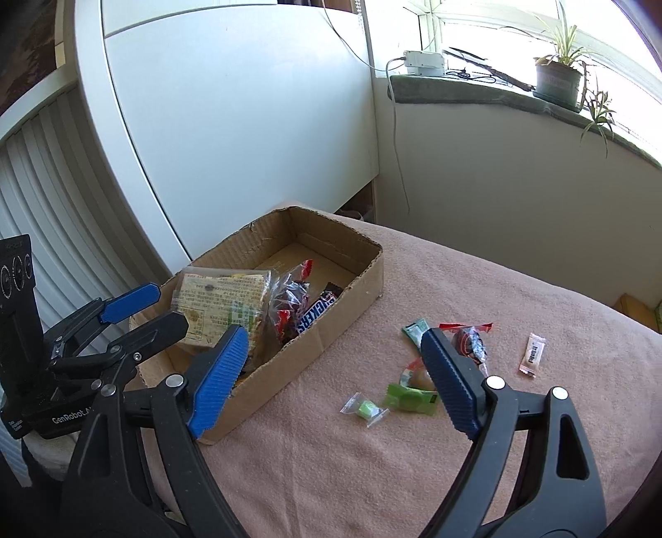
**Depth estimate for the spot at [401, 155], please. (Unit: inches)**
The spot at [401, 155] sits about 26 inches away.

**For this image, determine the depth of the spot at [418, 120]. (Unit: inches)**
The camera is 23 inches from the spot at [418, 120].

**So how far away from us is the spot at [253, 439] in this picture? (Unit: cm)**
It's roughly 17 centimeters from the lens.

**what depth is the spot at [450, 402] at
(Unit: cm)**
About 7 centimeters from the camera.

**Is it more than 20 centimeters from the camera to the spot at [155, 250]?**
yes

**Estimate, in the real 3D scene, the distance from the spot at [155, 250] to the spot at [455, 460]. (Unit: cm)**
Estimated: 42 centimeters.

